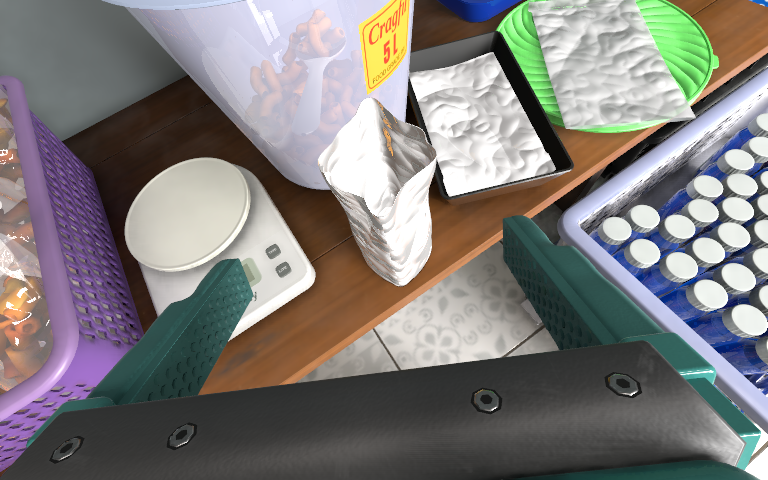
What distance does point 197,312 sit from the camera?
11.8cm

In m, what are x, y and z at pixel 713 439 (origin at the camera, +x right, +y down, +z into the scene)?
(0.042, 0.026, 0.045)

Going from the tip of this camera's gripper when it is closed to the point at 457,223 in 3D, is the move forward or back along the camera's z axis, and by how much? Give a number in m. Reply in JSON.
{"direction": "forward", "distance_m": 0.188}

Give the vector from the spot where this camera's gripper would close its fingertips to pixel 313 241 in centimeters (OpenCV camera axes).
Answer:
(-6.5, -0.6, 19.9)

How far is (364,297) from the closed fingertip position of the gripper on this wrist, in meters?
0.17

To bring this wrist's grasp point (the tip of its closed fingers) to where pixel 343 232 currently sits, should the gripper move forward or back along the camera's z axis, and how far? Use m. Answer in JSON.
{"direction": "forward", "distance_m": 0.200}

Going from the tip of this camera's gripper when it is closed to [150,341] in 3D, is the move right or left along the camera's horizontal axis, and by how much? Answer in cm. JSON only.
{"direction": "left", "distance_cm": 6.5}

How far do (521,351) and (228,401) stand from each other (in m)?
0.70

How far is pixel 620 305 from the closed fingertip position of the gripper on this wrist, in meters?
0.09

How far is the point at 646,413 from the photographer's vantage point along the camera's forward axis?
0.05 m

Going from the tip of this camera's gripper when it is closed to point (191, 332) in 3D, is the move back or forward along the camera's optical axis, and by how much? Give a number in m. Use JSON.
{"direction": "back", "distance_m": 0.039}

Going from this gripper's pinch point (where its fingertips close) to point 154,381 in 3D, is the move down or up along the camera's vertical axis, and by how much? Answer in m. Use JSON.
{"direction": "down", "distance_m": 0.030}

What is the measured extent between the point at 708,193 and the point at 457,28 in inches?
15.15

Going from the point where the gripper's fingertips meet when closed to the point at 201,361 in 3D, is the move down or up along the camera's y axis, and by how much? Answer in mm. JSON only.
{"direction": "down", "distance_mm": 32}

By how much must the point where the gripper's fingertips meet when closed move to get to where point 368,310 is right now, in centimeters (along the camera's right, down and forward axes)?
(-0.8, 5.5, 16.3)

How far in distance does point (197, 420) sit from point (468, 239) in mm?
294

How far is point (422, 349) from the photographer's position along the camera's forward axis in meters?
0.70

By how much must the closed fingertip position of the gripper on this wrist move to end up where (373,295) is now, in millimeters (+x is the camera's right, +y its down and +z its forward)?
(-4, 42, 168)

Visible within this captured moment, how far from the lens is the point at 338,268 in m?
0.34

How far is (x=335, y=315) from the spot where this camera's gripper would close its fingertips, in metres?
0.18
